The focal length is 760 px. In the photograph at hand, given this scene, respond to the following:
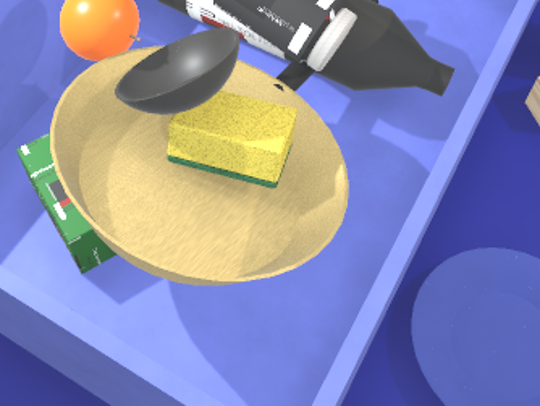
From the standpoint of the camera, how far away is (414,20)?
82.2 centimetres

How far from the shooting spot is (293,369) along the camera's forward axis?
25.18 inches

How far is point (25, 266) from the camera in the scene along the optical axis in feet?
2.205

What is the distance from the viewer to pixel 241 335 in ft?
2.135

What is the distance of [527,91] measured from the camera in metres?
0.785

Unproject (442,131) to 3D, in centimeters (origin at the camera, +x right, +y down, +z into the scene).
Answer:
(17.0, -7.1, 75.4)

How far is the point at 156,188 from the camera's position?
0.607 meters

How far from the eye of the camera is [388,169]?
73.2 cm

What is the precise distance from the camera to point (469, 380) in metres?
0.639

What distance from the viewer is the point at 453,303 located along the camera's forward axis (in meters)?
0.667
